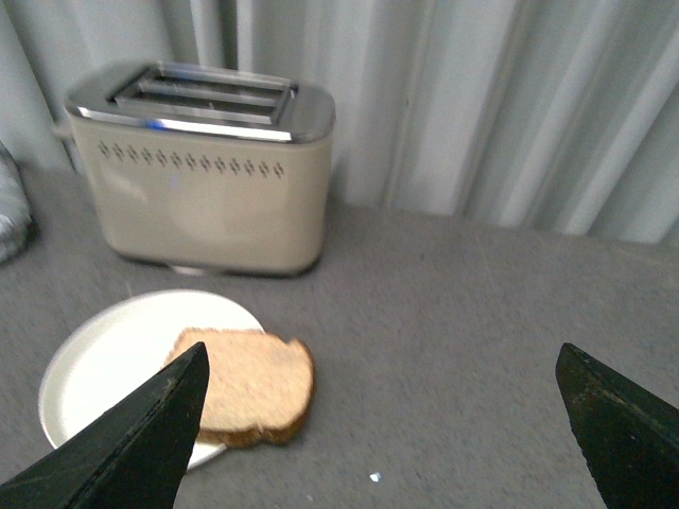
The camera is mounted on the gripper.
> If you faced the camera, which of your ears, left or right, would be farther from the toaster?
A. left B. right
A.
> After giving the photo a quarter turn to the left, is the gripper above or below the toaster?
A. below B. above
B.
